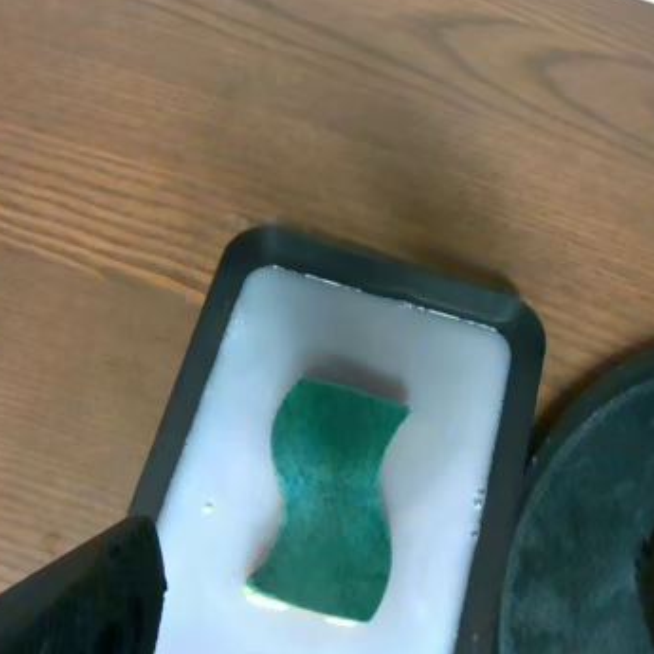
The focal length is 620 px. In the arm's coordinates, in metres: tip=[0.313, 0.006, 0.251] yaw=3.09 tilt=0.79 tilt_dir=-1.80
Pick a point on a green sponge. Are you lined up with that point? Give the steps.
Green sponge: at (325, 571)
Going straight down, the gripper lands at: (318, 541)
Gap right in the image ≈ 0.004 m
Gap up in the image ≈ -0.014 m
Image right, in the arm's axes = (cos(yaw), sin(yaw)) = (cos(3.09), sin(3.09)) = (-0.999, 0.052)
Image up, in the arm's axes = (-sin(yaw), cos(yaw)) = (-0.052, -0.999)
Move = gap right × image right + gap up × image up = 0.004 × (-0.999, 0.052) + (-0.014) × (-0.052, -0.999) = (-0.003, 0.014) m
Target = tip + move = (0.313, 0.006) + (-0.003, 0.014) = (0.310, 0.020) m
Distance to move = √((-0.003)² + 0.014²) = 0.014 m
Lined up (within 0.02 m)? 0.014 < 0.02, so yes
